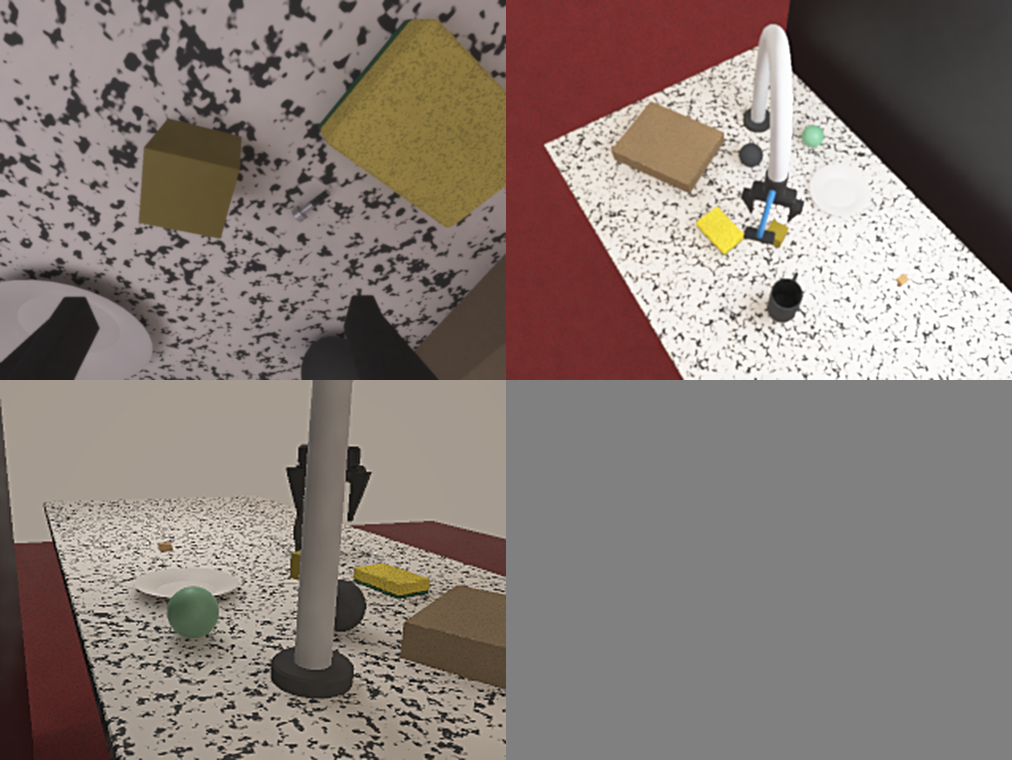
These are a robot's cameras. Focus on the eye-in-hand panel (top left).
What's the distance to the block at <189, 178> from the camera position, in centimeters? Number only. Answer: 14.3
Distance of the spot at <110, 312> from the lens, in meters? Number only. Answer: 0.263
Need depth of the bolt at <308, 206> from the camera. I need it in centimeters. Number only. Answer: 20.1
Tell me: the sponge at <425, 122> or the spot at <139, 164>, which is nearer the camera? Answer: sponge at <425, 122>
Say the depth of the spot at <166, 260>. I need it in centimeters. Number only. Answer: 23.8
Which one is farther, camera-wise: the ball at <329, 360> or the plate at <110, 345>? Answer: plate
